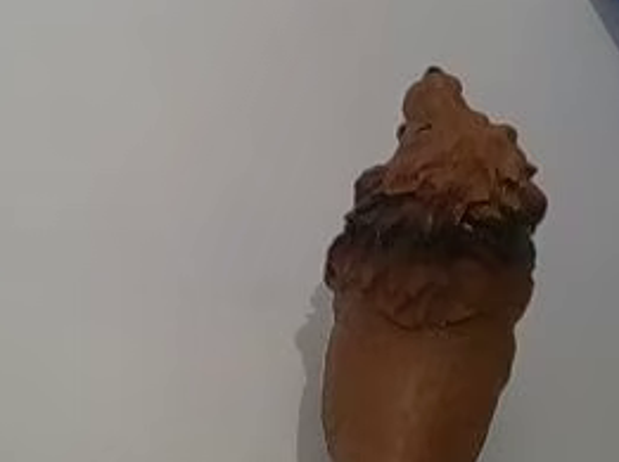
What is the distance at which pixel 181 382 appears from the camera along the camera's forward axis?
18.7 centimetres

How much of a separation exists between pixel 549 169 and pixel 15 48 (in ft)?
0.413

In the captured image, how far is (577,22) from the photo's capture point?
9.34 inches

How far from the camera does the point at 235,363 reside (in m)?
0.190

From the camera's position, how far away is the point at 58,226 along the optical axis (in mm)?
195

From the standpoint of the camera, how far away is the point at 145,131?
0.680 feet

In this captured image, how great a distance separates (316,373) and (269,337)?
1.2 centimetres

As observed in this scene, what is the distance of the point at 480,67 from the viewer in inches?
8.96

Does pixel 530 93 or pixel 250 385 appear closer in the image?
pixel 250 385

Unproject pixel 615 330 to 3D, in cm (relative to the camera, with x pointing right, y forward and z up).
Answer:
(6.7, 20.4, -2.2)

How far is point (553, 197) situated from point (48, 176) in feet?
0.371

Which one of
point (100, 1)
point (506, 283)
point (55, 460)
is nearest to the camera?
point (506, 283)

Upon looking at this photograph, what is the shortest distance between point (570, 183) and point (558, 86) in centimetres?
2.7

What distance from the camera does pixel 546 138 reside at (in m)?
0.222

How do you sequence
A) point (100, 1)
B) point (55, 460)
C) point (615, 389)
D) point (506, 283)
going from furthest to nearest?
point (100, 1) → point (615, 389) → point (55, 460) → point (506, 283)

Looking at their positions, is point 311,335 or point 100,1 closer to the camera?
point 311,335

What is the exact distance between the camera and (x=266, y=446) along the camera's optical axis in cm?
18.4

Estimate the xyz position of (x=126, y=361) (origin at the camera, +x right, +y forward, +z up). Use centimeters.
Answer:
(-3.6, 18.7, -2.6)

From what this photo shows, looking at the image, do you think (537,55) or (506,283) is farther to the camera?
(537,55)

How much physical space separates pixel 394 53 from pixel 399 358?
0.314ft

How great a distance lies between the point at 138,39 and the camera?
21.8 cm

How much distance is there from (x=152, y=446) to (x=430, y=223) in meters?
0.071

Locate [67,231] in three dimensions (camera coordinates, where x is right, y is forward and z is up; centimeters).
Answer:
(-5.0, 19.5, 0.0)
